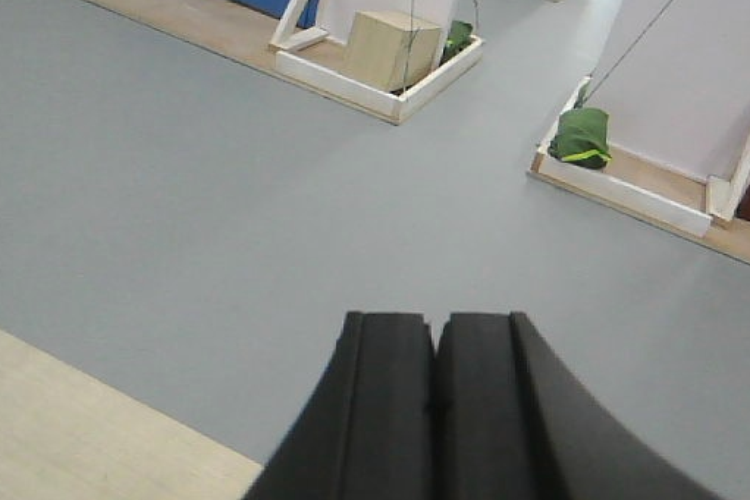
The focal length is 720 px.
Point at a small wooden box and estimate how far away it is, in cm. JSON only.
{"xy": [394, 47], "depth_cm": 260.7}
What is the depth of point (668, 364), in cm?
180.0
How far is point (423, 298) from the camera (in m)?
1.75
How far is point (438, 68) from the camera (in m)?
3.01
